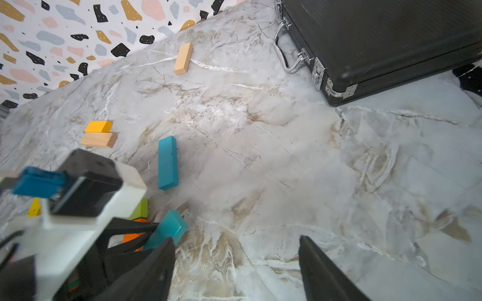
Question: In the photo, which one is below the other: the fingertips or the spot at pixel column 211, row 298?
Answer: The spot at pixel column 211, row 298.

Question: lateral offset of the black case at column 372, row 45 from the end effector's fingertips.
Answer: Right: 0.17 metres.

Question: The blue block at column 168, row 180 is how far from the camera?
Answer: About 0.28 metres.

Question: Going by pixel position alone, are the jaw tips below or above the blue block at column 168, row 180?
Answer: Below.

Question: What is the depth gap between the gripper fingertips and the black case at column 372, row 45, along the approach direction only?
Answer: About 0.18 metres.

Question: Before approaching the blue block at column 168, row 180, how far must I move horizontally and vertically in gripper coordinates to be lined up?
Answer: Left: 0.12 metres and down: 0.08 metres.

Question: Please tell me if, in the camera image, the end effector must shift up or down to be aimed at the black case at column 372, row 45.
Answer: Up.

